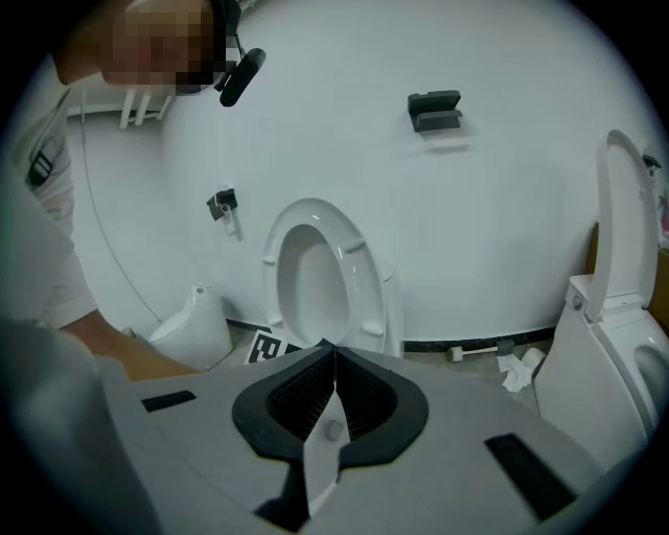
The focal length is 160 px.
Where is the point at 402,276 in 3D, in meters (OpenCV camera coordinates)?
(0.279, 0.031, 0.633)

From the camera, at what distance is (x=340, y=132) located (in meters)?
0.490

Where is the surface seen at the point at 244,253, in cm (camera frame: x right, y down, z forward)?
(-60.1, -10.2, 93.9)

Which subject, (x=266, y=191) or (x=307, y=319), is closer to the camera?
(x=307, y=319)

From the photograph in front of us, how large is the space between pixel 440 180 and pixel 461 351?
0.781 m

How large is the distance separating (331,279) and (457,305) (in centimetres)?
59.5

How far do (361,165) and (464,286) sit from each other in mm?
635

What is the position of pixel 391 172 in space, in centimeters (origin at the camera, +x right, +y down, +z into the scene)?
(19.6, -34.3, 49.6)

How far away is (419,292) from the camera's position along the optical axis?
63.2cm

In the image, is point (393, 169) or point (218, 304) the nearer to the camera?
point (393, 169)

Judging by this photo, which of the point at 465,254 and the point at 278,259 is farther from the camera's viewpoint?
the point at 465,254

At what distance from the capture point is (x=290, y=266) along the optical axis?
43.5 cm

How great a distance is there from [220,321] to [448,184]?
5.159ft

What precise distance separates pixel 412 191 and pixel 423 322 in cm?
58.0

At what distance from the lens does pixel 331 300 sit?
405mm

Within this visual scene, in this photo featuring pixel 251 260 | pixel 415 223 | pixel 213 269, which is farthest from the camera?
pixel 213 269

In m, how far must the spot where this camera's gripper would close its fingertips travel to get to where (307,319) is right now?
0.370

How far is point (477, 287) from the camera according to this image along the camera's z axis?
0.528m

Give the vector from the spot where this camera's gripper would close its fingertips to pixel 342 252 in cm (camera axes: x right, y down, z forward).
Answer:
(1.9, -8.8, 22.6)

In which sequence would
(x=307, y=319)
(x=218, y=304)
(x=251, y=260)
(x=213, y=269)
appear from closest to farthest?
(x=307, y=319) → (x=251, y=260) → (x=218, y=304) → (x=213, y=269)

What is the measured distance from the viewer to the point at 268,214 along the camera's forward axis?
75.3cm

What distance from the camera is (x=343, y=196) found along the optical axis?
0.592 meters

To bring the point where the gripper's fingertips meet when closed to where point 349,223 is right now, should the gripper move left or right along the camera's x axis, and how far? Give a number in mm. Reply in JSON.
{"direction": "right", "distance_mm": 34}

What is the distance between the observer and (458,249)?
509 mm

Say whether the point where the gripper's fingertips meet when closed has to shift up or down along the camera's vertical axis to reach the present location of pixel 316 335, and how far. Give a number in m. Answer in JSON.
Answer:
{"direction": "down", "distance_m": 0.151}

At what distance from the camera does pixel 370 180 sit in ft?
1.743

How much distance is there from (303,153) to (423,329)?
978 mm
